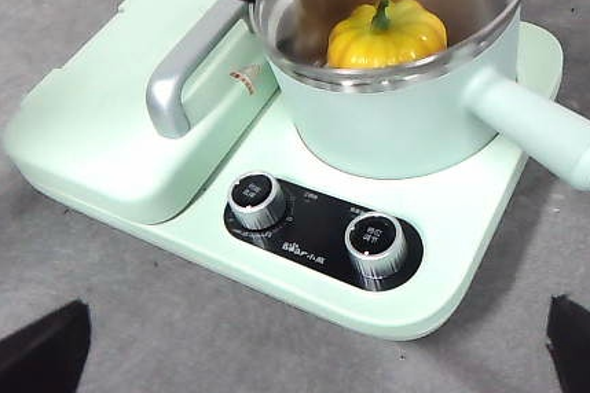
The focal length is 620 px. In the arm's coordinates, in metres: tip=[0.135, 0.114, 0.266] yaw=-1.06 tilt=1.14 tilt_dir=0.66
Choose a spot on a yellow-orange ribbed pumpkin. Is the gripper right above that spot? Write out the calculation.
Yellow-orange ribbed pumpkin: pixel (385, 35)
Spot straight below the gripper: below the picture
Offset right in the picture ≈ 0.004 m
Offset up in the picture ≈ 0.273 m
Picture right, in the arm's axes = (cos(yaw), sin(yaw)) = (cos(-1.06), sin(-1.06)) = (0.489, -0.872)
Picture up, in the arm's axes = (-sin(yaw), cos(yaw)) = (0.872, 0.489)
Move = offset right × picture right + offset up × picture up = 0.004 × (0.489, -0.872) + 0.273 × (0.872, 0.489) = (0.240, 0.130) m
New position = tip + move = (0.135, 0.114) + (0.240, 0.130) = (0.375, 0.244) m
Length of the move = √(0.240² + 0.130²) = 0.273 m
Lined up (within 0.02 m)? 0.273 ≥ 0.02, so no
